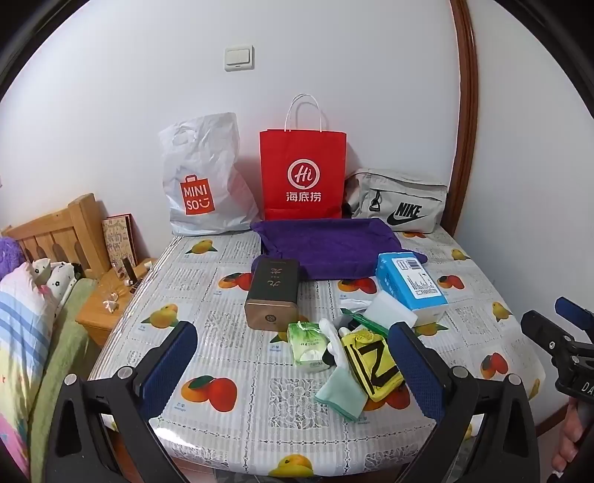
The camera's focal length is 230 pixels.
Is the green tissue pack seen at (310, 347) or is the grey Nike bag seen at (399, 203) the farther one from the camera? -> The grey Nike bag
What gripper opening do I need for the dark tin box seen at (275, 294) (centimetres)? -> 7.7 cm
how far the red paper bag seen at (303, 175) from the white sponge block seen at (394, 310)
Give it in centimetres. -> 41.8 cm
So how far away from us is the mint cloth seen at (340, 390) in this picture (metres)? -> 0.252 m
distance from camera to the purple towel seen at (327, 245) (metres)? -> 0.572 m
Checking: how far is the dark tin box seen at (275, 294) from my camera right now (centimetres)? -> 34.8 cm
